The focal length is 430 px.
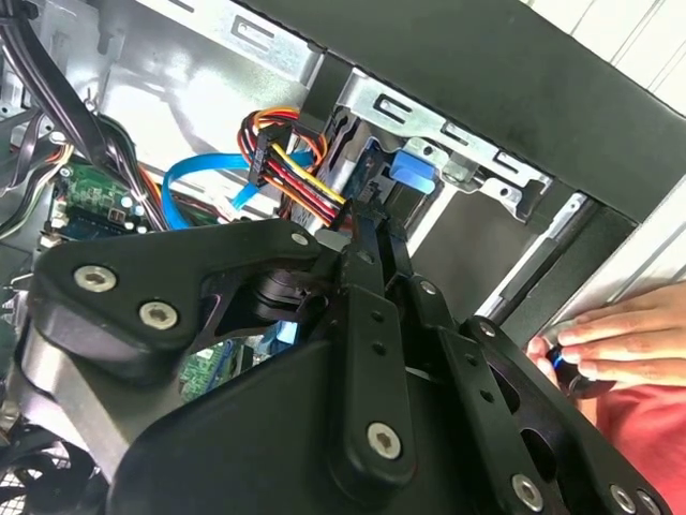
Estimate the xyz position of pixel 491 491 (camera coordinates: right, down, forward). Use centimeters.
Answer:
(2.3, 3.5, 6.3)

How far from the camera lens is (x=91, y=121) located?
180 millimetres

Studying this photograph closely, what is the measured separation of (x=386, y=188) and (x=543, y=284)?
0.074 m

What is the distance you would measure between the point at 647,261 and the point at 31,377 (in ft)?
1.518

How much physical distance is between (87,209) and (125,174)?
0.099 m

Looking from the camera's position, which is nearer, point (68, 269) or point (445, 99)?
point (68, 269)

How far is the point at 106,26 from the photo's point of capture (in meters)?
0.211

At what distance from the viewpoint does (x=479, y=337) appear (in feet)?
0.376

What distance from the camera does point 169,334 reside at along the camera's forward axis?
0.221 feet

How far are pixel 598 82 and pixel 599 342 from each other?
12.61 inches

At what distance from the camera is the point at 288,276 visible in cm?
10.9

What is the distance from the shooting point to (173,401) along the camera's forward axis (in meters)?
0.069

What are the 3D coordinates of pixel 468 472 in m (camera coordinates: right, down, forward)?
(0.021, 0.036, 0.070)

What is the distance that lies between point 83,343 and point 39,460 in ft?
1.230

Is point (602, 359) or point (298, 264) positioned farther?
point (602, 359)

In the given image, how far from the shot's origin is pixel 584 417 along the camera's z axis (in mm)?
96

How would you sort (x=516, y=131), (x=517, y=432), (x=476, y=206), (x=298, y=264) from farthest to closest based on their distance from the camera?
1. (x=476, y=206)
2. (x=516, y=131)
3. (x=298, y=264)
4. (x=517, y=432)

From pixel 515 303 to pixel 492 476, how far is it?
122mm

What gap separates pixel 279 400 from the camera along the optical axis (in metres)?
0.070

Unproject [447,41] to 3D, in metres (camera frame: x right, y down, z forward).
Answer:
(0.031, -0.061, 0.121)

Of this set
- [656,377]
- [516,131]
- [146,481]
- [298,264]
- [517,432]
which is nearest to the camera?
[146,481]

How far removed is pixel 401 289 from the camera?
129mm

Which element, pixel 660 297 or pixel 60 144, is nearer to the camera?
pixel 60 144
